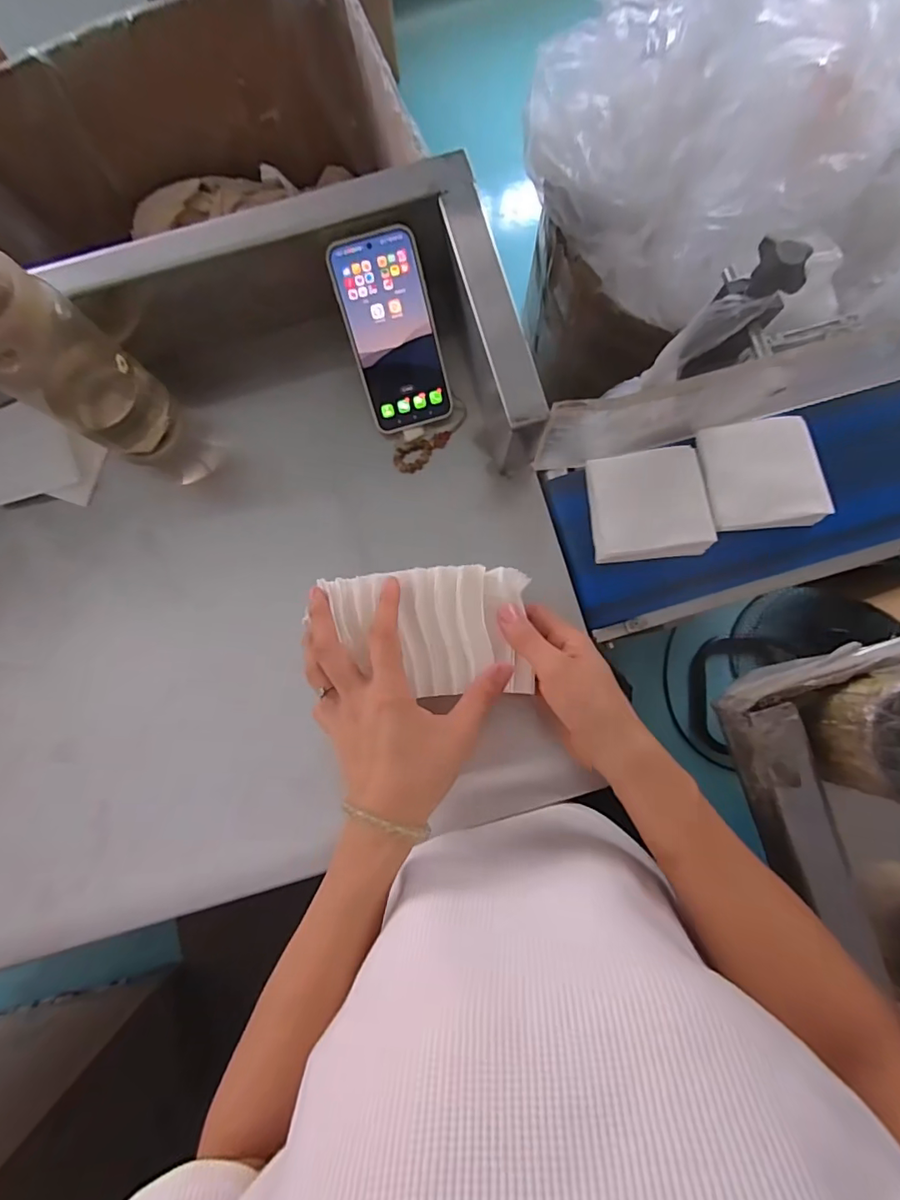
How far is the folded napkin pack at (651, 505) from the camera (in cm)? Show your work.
Edge pixels: (589, 514), (709, 500)
Actual size parallel to the image plane: about 10.8 cm
Apparent size = sqrt((709 - 589)^2 + (514 - 500)^2) = 121 px
Focal length: about 520 px
Distance from the camera = focal length * actual size / apparent size = 520 * 10.8 / 121 = 46.4 cm
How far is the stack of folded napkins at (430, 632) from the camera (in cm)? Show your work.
Edge pixels: (321, 590), (529, 579)
Actual size parallel to the image plane: about 15.5 cm
Apparent size = sqrt((529 - 321)^2 + (590 - 579)^2) = 208 px
Distance from the camera = focal length * actual size / apparent size = 520 * 15.5 / 208 = 38.8 cm
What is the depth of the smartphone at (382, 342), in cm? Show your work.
Edge pixels: (365, 233), (421, 428)
Actual size parallel to the image plane: about 17.6 cm
Apparent size = sqrt((421 - 365)^2 + (428 - 233)^2) = 203 px
Distance from the camera = focal length * actual size / apparent size = 520 * 17.6 / 203 = 45.1 cm
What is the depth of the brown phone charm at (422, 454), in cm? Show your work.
Edge pixels: (402, 474), (446, 429)
Actual size parallel to the image plane: about 5.9 cm
Apparent size = sqrt((446 - 402)^2 + (474 - 429)^2) = 63 px
Distance from the camera = focal length * actual size / apparent size = 520 * 5.9 / 63 = 48.7 cm
